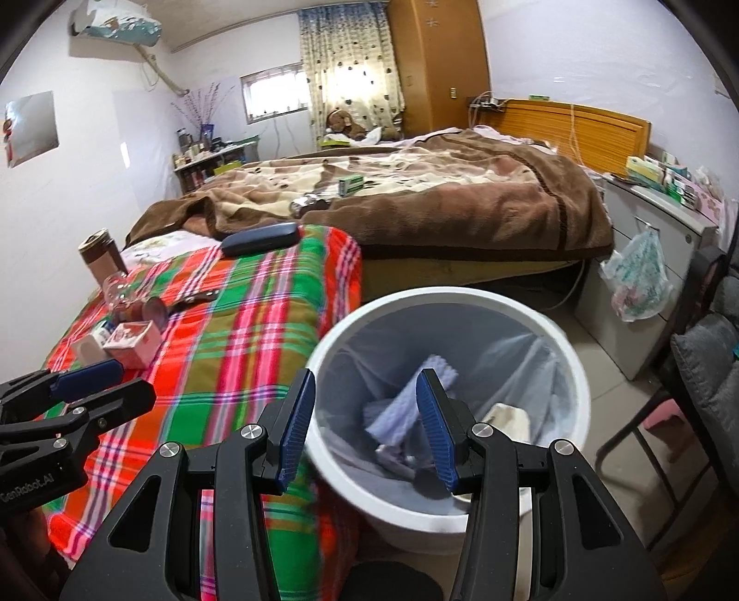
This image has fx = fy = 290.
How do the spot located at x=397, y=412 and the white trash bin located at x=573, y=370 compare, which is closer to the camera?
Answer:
white trash bin
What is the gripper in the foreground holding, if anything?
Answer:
Nothing, its jaws are empty
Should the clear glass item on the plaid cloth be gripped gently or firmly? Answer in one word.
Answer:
Gently
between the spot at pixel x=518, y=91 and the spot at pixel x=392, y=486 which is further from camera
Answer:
spot at pixel x=518, y=91
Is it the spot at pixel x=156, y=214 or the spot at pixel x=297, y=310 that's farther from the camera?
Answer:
spot at pixel x=156, y=214
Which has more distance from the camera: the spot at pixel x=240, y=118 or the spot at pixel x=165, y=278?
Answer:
spot at pixel x=240, y=118
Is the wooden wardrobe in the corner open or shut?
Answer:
Shut
